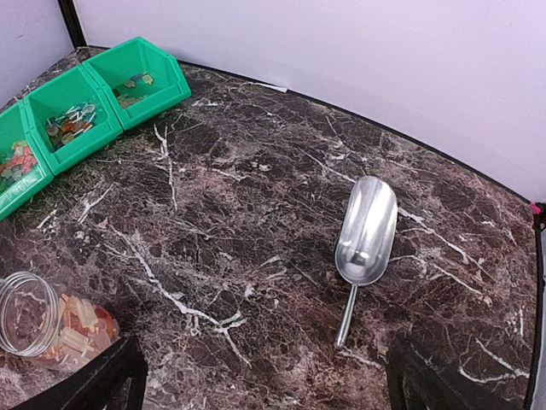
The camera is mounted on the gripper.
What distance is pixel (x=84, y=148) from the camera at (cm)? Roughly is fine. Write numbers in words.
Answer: thirty-five centimetres
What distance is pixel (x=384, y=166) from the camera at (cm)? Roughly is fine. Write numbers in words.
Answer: thirty-nine centimetres
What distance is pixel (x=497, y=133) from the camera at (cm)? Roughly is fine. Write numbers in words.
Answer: thirty-six centimetres
